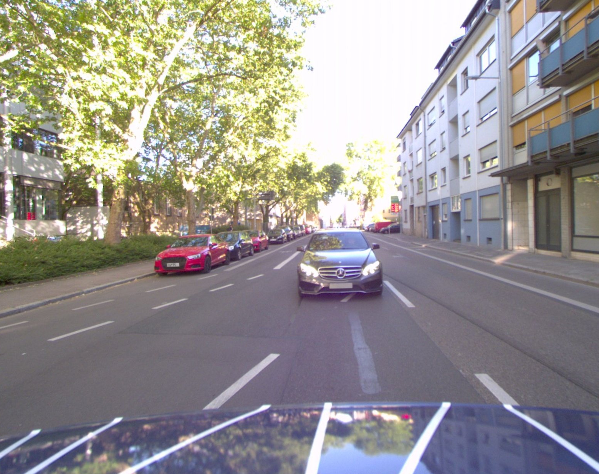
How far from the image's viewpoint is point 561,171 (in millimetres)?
12406

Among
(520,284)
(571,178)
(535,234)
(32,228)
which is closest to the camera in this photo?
(520,284)

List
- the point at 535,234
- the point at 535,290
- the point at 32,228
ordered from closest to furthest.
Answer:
the point at 535,290, the point at 535,234, the point at 32,228

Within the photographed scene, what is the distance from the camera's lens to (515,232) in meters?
16.0

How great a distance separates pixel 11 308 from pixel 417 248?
65.6ft

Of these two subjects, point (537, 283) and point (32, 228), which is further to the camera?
point (32, 228)

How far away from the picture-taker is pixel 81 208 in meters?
39.1

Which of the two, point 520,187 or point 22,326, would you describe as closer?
point 22,326

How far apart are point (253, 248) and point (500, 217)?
13432 mm

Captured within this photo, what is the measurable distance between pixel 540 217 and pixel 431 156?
17852mm

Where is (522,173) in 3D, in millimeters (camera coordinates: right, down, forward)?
(9694, -2740, 14192)

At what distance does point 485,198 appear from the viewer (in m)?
19.3

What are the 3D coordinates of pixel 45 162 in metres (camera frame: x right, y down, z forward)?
(-18.76, -5.64, 27.82)

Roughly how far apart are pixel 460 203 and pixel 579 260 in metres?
11.8

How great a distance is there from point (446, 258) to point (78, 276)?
1488cm

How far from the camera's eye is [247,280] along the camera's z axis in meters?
11.4

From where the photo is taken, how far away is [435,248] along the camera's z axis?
21873 millimetres

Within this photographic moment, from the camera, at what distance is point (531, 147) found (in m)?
11.8

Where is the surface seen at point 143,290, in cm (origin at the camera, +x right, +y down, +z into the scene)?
(-445, 155, 1071)

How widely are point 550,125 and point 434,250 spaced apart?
1167 centimetres

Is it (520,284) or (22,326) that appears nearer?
(22,326)

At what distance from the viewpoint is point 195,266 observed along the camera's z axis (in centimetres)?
1230

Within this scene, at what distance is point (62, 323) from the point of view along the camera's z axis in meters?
7.29
